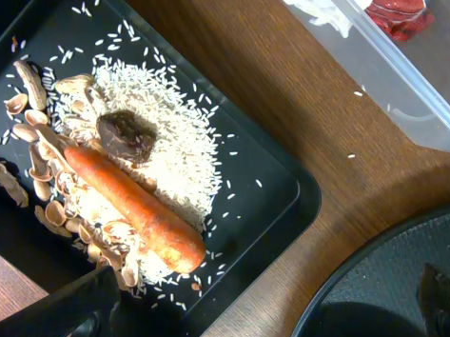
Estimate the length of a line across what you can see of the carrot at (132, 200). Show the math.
Real span ≈ 12.7 cm
Edge pixels: (75, 147), (199, 264)
Span in the image = √((199 - 75)² + (264 - 147)²) = 170 px
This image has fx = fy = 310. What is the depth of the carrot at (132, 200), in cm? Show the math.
Distance from the camera = focal length × real span / span in the image = 310 × 12.7 / 170 = 23.2 cm
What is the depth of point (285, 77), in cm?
24.2
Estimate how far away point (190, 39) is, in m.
0.237
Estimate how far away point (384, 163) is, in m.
0.253
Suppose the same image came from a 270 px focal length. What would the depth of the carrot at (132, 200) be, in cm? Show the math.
Distance from the camera = focal length × real span / span in the image = 270 × 12.7 / 170 = 20.2 cm
